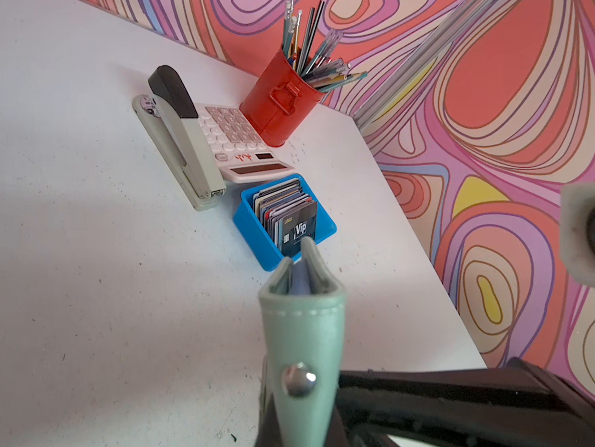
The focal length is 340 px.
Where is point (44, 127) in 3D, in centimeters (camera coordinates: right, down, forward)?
(-23.4, -8.3, 31.0)

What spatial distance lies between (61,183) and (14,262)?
0.254ft

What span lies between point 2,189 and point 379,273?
0.485 meters

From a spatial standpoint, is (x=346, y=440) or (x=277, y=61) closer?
(x=346, y=440)

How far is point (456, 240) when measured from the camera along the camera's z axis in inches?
29.67

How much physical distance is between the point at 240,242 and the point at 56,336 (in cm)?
19.6

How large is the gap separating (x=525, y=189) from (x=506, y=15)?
0.346 meters

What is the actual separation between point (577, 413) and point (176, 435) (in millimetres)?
250

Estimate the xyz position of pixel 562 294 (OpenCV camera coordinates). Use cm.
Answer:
(48.8, 12.1, 61.8)

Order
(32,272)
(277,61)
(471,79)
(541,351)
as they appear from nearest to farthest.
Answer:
(32,272)
(277,61)
(541,351)
(471,79)

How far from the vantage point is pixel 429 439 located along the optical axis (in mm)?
103

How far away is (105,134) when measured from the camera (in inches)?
13.78

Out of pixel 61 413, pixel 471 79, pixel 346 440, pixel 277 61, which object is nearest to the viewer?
pixel 346 440

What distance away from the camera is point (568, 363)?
61.1 centimetres

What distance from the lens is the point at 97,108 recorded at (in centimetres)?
36.0

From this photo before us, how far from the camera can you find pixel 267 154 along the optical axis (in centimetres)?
47.5

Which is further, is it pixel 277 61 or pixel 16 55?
pixel 277 61

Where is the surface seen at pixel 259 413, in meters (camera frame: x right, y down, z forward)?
(-0.034, 0.159, 0.303)

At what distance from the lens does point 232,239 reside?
38.8 cm

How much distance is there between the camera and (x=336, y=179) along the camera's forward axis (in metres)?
0.633

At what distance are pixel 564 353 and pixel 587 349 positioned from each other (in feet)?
0.117

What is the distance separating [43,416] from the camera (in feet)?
0.695

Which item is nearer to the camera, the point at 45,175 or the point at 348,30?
the point at 45,175
